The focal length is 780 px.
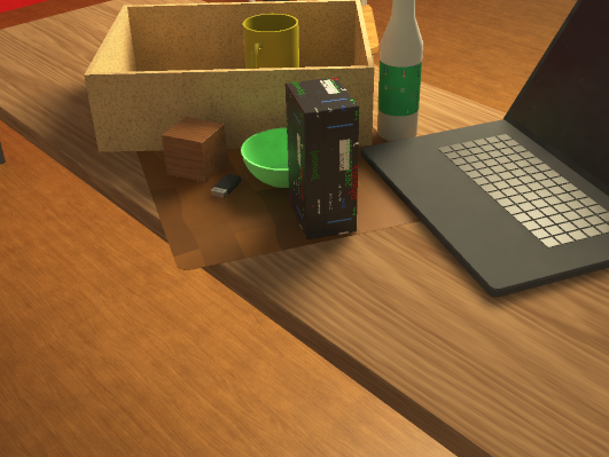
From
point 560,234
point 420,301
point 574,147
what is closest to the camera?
point 420,301

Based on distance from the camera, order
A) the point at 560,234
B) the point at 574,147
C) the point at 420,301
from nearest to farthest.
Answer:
the point at 420,301 < the point at 560,234 < the point at 574,147

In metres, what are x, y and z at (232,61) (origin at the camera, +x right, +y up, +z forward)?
(-0.127, 0.294, 1.380)

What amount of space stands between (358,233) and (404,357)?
22.3 cm

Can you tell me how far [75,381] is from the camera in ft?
6.070

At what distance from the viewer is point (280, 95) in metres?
1.101

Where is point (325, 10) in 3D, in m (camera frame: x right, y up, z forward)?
(0.035, 0.369, 1.332)

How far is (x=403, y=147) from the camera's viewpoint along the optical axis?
3.656ft

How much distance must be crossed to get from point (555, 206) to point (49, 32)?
108.8 cm

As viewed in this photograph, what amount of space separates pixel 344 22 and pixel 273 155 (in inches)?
14.48

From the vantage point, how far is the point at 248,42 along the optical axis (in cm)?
124.3

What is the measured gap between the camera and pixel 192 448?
167.6 centimetres

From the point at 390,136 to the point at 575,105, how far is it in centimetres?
25.7

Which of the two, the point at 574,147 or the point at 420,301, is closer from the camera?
the point at 420,301

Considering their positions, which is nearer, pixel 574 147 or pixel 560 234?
pixel 560 234

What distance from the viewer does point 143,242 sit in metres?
2.334

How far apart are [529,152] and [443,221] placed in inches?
8.69

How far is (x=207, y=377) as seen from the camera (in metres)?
1.855

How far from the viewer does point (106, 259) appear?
2.264 m

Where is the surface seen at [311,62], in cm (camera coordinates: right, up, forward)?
(1.2, 29.2, 138.2)

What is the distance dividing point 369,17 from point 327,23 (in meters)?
1.290

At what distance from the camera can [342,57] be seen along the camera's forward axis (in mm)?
1378
